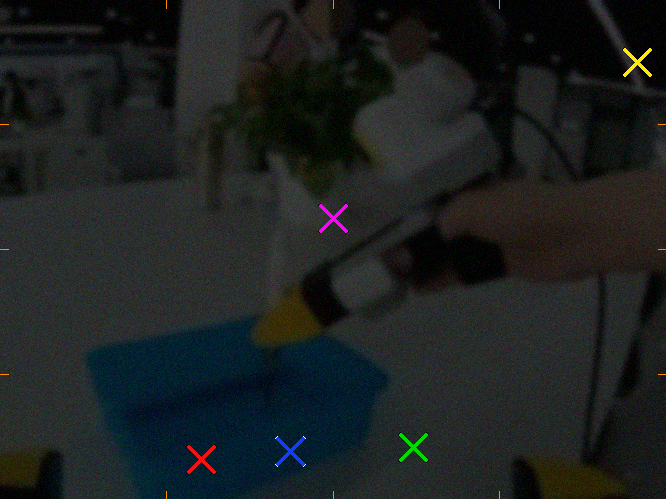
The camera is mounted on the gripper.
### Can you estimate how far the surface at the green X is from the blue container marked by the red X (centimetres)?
Estimated: 16 centimeters.

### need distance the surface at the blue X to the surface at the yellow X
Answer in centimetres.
I get 560 centimeters.

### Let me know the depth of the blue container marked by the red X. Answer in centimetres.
Looks like 20 centimeters.

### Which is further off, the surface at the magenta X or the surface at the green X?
It's the surface at the magenta X.

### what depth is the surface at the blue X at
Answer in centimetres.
Looks like 24 centimeters.

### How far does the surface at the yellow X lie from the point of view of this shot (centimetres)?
Roughly 393 centimeters from the viewpoint.

